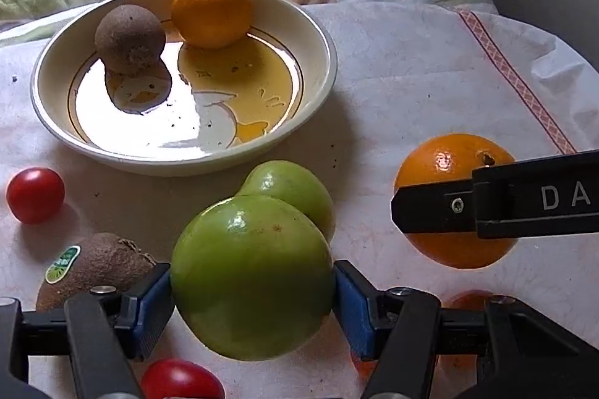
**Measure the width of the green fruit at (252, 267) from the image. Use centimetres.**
About 4.7 cm

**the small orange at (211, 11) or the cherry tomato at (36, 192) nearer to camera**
The cherry tomato

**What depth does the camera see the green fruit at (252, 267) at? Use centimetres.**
About 11.9 cm

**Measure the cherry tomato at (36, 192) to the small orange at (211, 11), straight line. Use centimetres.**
About 17.2 cm

